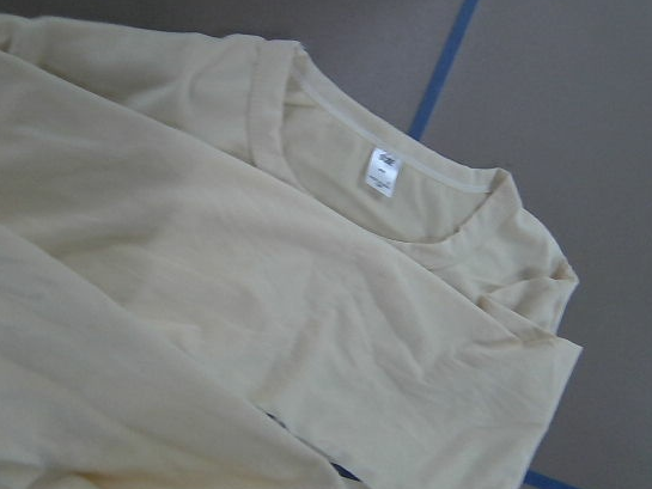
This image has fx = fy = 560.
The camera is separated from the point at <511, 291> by 37 centimeters.
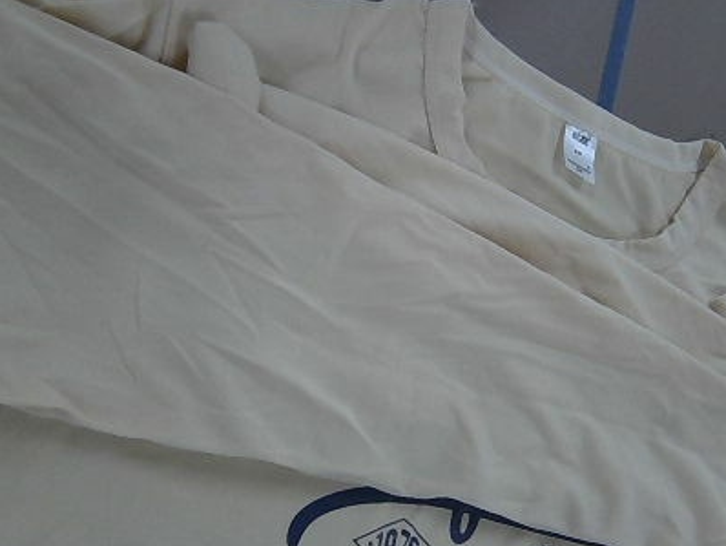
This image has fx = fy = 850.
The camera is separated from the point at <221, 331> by 31 centimeters.
